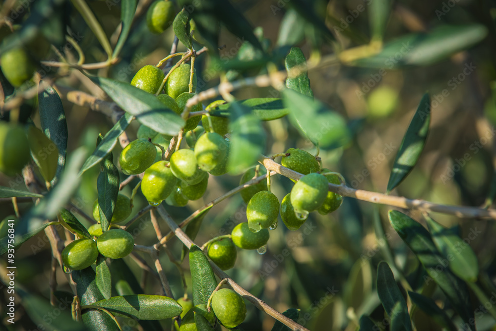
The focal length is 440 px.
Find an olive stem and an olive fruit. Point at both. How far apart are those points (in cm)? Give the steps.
Olive stem: pixel (214, 291), depth: about 23.8 cm
Olive fruit: pixel (331, 196), depth: about 24.4 cm
Gap across the image: about 8.2 cm
Depth gap = 24.4 - 23.8 = 0.6 cm
Distance = sqrt(gap across the image^2 + depth gap^2) = sqrt(8.2^2 + 0.6^2) = 8.2 cm
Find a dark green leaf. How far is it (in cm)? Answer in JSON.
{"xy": [426, 47], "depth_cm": 17.9}
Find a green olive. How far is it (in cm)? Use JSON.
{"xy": [115, 244], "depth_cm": 23.2}
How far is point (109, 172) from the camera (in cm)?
24.4
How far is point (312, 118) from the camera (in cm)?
16.7
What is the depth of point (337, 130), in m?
0.160
